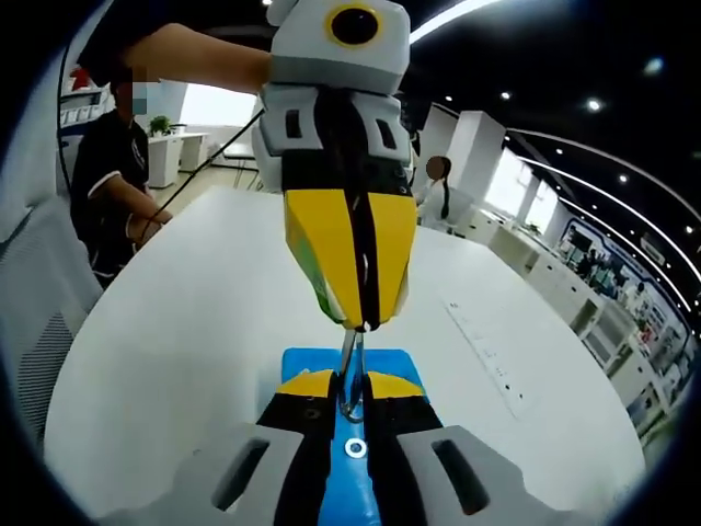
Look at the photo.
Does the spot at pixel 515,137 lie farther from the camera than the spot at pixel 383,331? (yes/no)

yes

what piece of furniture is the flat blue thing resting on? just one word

table

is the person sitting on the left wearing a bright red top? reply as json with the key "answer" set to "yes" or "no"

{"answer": "no"}

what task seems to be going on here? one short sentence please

two grippers seem to be handling a shiny metal object together.

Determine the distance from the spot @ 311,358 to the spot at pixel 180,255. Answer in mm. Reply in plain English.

The spot at pixel 180,255 lies at a distance from the spot @ 311,358 of about 291 millimetres.

